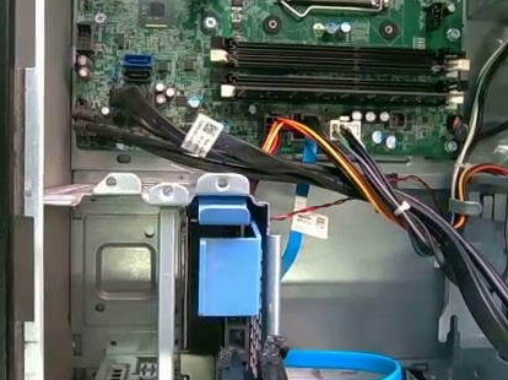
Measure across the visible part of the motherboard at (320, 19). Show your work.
True span ≈ 24.3 cm
Endpoints: (76, 19), (461, 19)
Span in pixels = 461 − 76 = 385 px
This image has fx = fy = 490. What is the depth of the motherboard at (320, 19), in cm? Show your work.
Depth = focal length × true span / span in pixels = 490 × 24.3 / 385 = 30.9 cm
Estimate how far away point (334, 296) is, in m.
0.328
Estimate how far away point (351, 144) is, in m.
0.269
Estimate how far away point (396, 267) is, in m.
0.332
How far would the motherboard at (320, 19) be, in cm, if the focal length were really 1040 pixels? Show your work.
Depth = focal length × true span / span in pixels = 1040 × 24.3 / 385 = 65.6 cm
